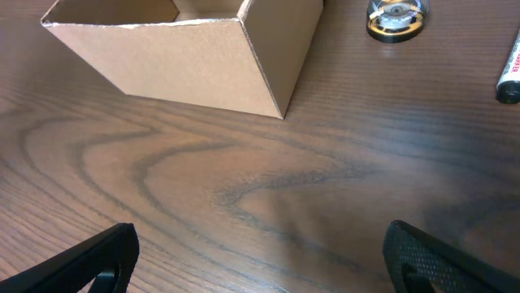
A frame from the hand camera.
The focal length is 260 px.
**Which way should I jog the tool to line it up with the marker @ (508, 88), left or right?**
Right.

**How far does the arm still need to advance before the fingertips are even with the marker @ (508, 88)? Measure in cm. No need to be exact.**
9 centimeters.

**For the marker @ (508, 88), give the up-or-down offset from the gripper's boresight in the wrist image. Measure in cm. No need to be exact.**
Up: 4 centimeters.

